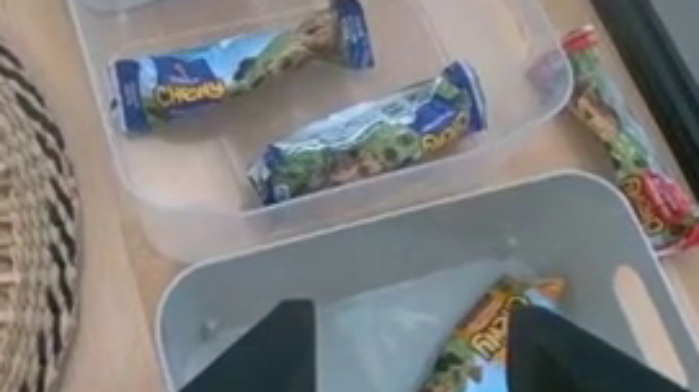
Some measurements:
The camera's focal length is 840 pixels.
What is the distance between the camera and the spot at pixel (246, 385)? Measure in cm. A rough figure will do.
8 cm

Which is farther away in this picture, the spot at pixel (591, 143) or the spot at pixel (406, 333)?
the spot at pixel (591, 143)

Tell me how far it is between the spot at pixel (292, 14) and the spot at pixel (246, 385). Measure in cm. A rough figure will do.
38 cm

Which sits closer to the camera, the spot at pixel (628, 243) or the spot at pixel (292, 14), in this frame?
the spot at pixel (628, 243)

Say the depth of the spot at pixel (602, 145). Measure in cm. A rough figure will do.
44 cm

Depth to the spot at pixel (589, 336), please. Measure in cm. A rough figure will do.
9 cm

